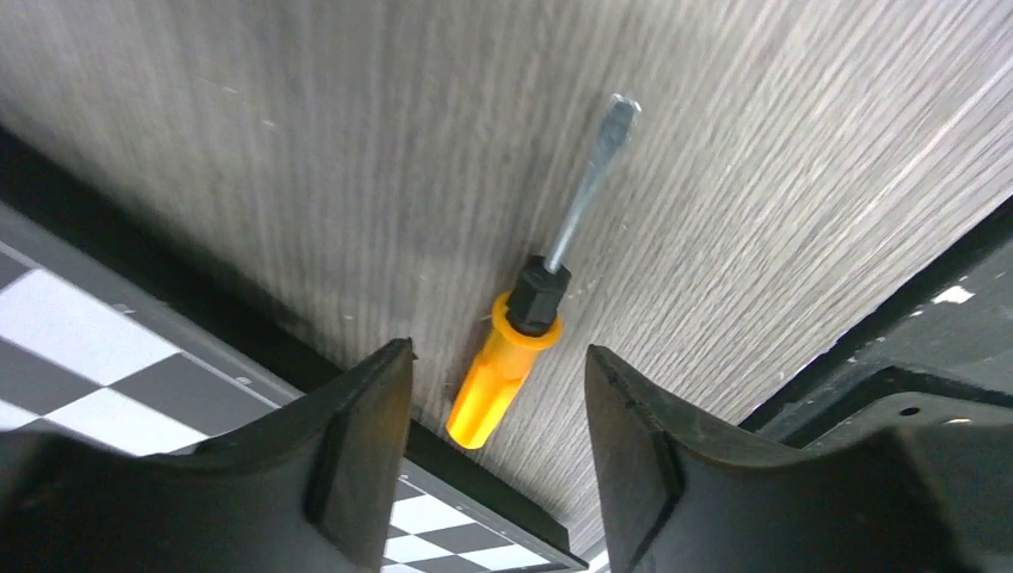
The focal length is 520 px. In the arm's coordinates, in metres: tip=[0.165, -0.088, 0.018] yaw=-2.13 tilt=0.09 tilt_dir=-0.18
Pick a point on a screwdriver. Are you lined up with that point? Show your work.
Screwdriver: at (526, 333)
Spot straight below the gripper: (497, 351)
Error right in the image ≈ 0.008 m
Error up in the image ≈ 0.012 m
Image right, in the arm's axes = (cos(yaw), sin(yaw)) = (cos(-2.13), sin(-2.13)) = (-0.531, -0.848)
Image up, in the arm's axes = (-sin(yaw), cos(yaw)) = (0.848, -0.531)
Move = error right × image right + error up × image up = 0.008 × (-0.531, -0.848) + 0.012 × (0.848, -0.531) = (0.006, -0.013) m
New position = tip + move = (0.165, -0.088) + (0.006, -0.013) = (0.171, -0.101) m
Distance to move = √(0.006² + (-0.013)²) = 0.014 m
Lined up (within 0.02 m)? 0.014 < 0.02, so yes
